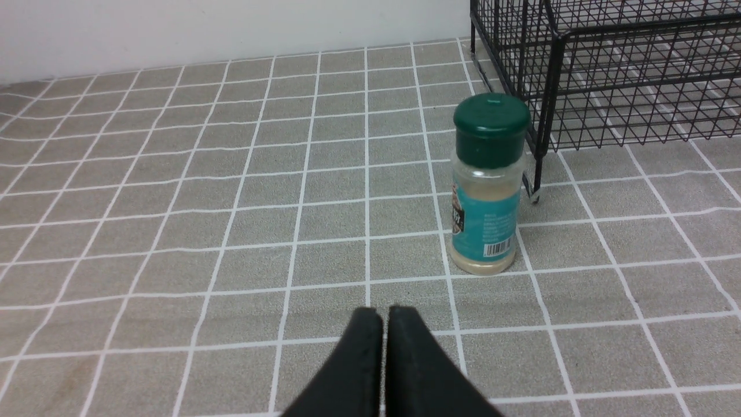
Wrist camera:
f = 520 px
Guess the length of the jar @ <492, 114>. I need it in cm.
I make the jar @ <492, 114> about 10.6 cm.
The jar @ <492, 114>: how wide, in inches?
Maybe 1.4 in.
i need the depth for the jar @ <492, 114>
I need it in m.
Approximately 0.255 m.
